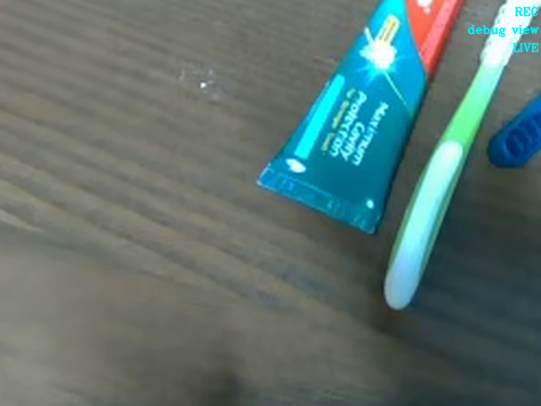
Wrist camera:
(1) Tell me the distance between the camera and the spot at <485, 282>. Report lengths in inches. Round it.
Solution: 7 inches
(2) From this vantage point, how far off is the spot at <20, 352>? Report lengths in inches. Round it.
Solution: 7 inches
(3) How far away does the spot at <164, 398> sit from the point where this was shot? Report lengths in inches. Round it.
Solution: 7 inches
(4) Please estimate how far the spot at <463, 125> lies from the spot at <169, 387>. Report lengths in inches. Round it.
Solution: 4 inches
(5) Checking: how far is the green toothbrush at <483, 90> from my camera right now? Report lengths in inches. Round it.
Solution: 8 inches
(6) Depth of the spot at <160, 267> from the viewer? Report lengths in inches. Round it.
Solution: 8 inches
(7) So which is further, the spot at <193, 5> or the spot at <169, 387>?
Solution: the spot at <193, 5>
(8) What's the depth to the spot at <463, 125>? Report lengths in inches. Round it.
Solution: 8 inches
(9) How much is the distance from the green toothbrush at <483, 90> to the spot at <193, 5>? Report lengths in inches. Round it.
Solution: 4 inches
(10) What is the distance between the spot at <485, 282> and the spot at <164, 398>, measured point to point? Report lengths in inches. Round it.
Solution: 3 inches
